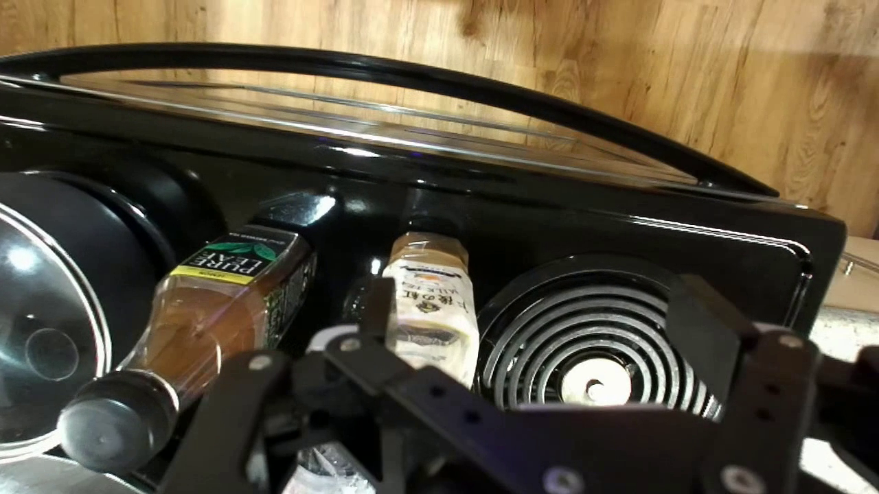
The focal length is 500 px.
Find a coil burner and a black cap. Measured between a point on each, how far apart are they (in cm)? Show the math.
Coil burner: pixel (578, 350), depth ≈ 44.0 cm
Black cap: pixel (117, 419), depth ≈ 20.3 cm
Offset in the image plane ≈ 25.0 cm
Depth offset = 44.0 − 20.3 = 23.7 cm
Distance = √(offset in the image plane² + depth offset²) = √(25.0² + 23.7²) = 34.4 cm
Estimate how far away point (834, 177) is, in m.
1.32
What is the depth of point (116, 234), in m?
0.36
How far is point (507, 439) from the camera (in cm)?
7.8
